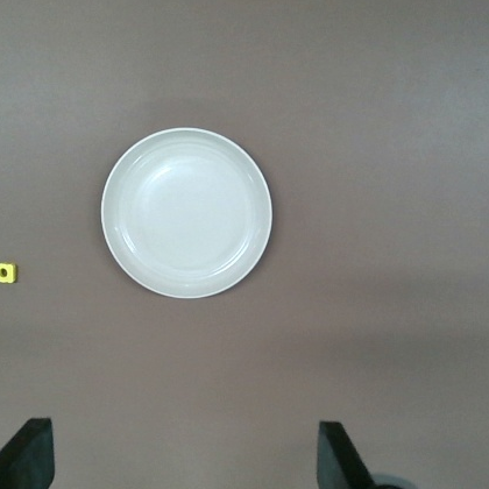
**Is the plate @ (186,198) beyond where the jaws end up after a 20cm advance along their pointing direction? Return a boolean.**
True

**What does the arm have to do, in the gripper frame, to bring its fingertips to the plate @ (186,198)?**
Move the gripper 25mm left, 97mm up and 391mm forward.

